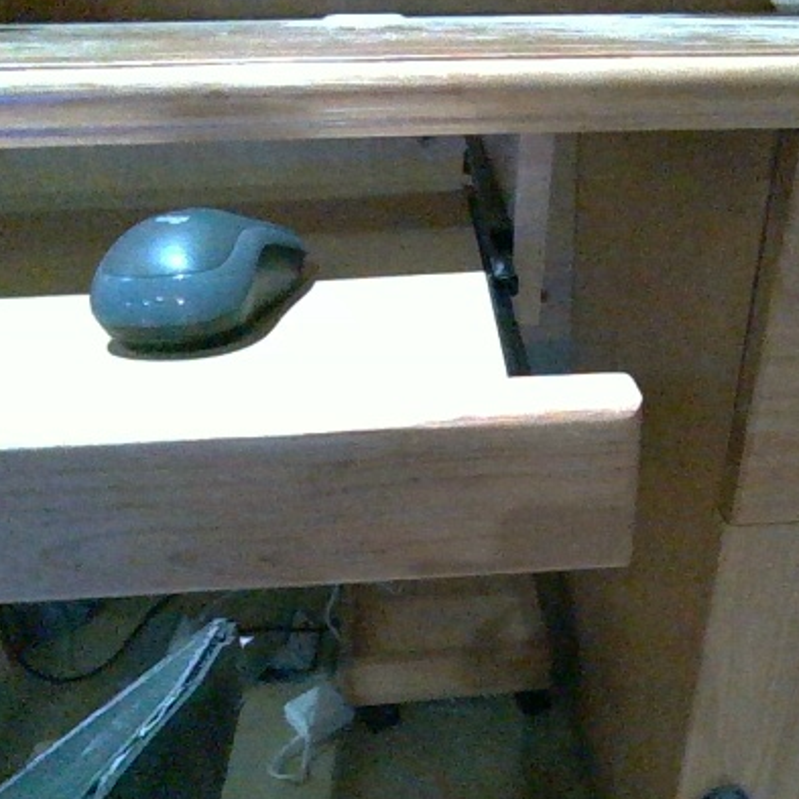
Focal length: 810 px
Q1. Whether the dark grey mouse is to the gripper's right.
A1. No

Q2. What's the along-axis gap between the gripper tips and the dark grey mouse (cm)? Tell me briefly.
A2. I'd say 18.2 cm.

